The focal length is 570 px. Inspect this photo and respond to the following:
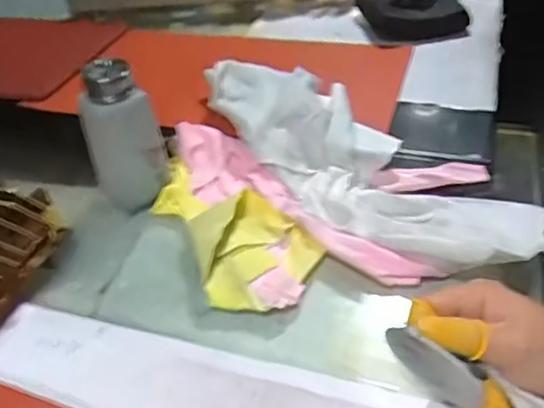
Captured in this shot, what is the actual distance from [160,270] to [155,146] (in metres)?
0.114

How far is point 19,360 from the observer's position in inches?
15.87

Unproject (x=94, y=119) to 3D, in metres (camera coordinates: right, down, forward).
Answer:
(-0.151, -0.071, 0.485)

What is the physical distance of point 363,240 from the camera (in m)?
0.431

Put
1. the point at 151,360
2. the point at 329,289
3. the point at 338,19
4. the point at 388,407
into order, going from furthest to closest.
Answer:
1. the point at 338,19
2. the point at 329,289
3. the point at 151,360
4. the point at 388,407

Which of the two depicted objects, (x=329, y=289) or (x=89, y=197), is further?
(x=89, y=197)

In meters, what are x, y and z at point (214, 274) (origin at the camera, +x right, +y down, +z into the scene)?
(-0.043, 0.053, 0.431)

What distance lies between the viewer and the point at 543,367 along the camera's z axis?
0.305m

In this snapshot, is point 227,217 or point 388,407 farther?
point 227,217

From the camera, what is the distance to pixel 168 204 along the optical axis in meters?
0.518

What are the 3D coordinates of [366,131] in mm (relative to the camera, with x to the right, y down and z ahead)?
(90, -70, 547)

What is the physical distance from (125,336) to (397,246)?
20.8 centimetres

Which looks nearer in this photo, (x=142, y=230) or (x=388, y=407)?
(x=388, y=407)

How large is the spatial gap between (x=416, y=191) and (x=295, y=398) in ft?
0.760

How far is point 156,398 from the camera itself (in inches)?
14.58

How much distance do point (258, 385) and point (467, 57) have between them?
45.3cm

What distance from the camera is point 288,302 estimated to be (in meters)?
0.417

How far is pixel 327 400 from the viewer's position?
0.358 meters

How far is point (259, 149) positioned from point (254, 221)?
0.079 meters

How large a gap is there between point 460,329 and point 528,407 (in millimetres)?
55

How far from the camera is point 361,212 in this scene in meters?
0.476

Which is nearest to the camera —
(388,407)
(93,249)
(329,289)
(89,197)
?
(388,407)

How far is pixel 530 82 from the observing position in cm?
87.6
